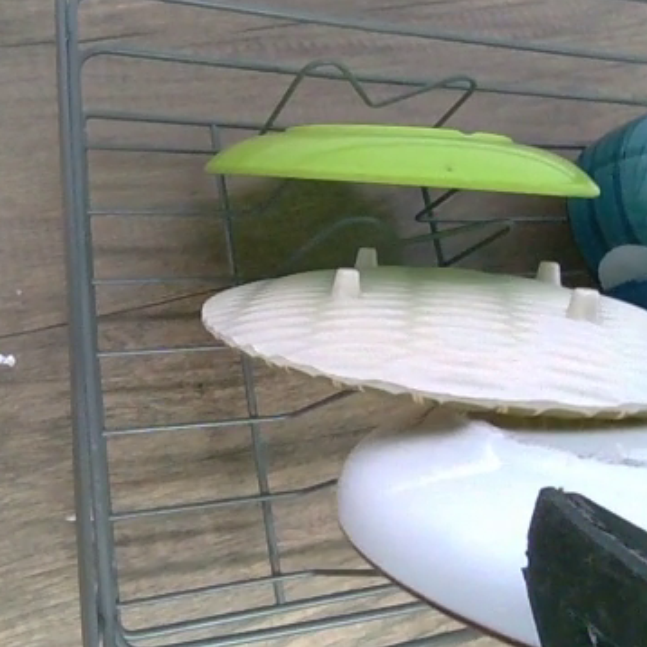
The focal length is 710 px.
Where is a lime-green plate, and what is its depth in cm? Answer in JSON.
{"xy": [445, 158], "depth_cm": 22.2}
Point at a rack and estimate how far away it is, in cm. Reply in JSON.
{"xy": [228, 590], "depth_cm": 28.2}
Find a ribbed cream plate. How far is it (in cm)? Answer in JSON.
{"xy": [449, 337], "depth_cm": 19.7}
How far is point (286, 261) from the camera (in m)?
0.337
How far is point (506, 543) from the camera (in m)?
0.132
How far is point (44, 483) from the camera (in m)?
0.274
